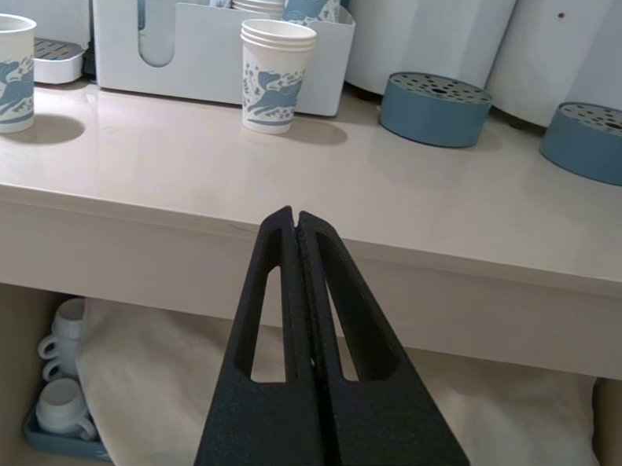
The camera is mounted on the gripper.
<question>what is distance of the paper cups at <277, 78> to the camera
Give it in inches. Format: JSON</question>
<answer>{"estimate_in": 19.8}</answer>
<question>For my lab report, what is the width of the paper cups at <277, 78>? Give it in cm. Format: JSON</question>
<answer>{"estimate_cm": 6.3}</answer>
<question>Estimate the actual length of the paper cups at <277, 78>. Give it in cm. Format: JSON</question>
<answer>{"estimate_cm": 11.3}</answer>
